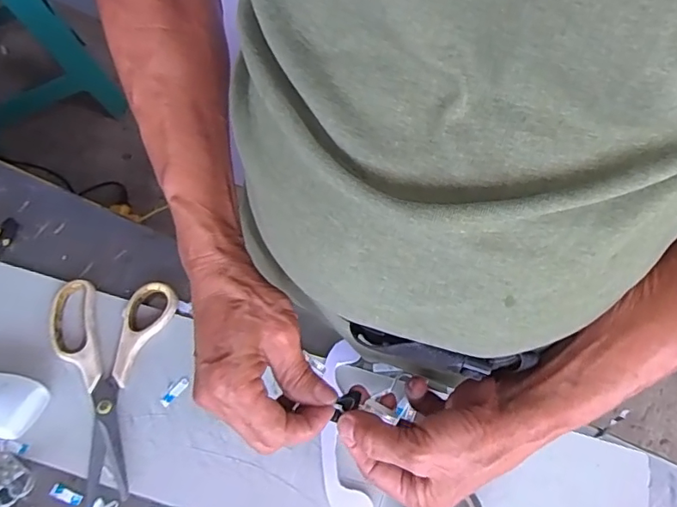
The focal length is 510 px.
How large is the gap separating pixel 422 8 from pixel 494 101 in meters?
0.05

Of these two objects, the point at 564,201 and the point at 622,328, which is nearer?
the point at 564,201

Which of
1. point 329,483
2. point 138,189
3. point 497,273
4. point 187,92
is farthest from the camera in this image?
point 138,189

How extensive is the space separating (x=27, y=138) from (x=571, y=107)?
1539 mm

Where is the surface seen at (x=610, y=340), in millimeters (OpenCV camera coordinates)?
(166, 53, 292)

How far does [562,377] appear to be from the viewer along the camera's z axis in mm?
300

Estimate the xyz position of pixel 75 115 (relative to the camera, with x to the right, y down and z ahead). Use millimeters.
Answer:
(-717, -389, 1536)

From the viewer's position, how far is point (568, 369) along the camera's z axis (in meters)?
0.30

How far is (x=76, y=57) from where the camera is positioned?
1.56 m

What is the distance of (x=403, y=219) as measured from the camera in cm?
22.6

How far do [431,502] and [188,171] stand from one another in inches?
10.53

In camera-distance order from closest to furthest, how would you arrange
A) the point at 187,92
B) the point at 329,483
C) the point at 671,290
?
1. the point at 671,290
2. the point at 187,92
3. the point at 329,483

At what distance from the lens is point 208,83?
0.38 metres

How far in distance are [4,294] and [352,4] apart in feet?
1.52

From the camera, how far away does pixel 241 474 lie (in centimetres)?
42.7

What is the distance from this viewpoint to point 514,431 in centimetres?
30.0

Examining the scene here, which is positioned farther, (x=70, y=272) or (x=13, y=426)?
(x=70, y=272)

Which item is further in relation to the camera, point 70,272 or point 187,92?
point 70,272

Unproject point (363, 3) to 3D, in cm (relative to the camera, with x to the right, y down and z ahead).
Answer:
(1.1, -10.0, 20.0)

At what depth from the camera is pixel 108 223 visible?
0.55 m

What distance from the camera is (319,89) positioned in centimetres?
24.6

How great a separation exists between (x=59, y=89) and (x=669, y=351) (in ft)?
5.39

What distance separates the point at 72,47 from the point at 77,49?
3.1 centimetres
